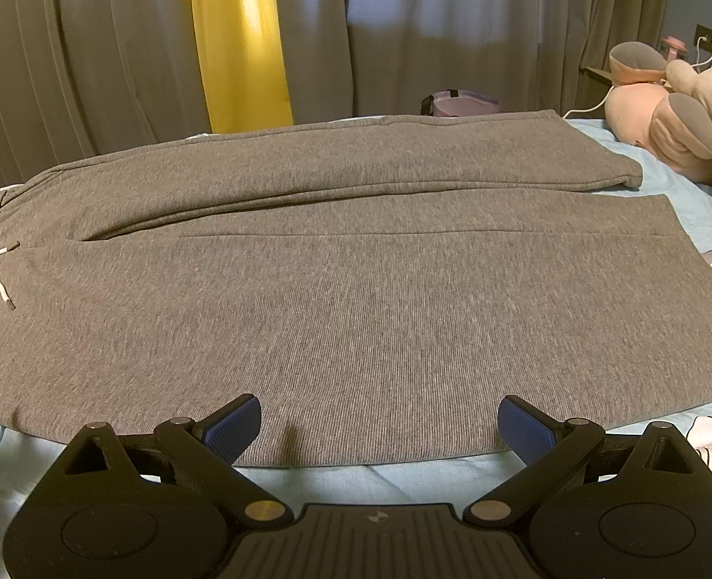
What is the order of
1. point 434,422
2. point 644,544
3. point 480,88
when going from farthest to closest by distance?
1. point 480,88
2. point 434,422
3. point 644,544

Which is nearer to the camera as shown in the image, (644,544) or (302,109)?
(644,544)

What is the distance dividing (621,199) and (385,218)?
0.26 meters

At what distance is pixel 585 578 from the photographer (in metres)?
0.03

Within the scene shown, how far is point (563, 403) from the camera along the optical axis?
195 mm

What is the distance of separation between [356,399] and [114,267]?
0.25 meters

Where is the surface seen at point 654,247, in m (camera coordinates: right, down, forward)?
(0.285, -0.045, 0.283)

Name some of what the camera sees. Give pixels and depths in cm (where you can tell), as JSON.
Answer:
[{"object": "pants", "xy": [373, 294], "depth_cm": 26.9}, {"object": "purple bag", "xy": [461, 104], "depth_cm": 111.7}, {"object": "pink plush toy", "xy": [692, 114]}]

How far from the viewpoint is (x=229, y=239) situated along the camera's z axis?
312mm

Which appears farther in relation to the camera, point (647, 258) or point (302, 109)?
point (302, 109)

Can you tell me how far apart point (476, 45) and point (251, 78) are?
731 millimetres

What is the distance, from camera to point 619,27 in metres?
0.89

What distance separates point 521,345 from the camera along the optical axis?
228 mm

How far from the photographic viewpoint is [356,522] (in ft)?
0.17

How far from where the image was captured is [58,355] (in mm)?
231

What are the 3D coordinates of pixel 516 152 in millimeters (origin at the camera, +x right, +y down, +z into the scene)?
(184, -163, 398)

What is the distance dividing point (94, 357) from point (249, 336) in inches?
4.97

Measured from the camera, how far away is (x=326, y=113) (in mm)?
1107
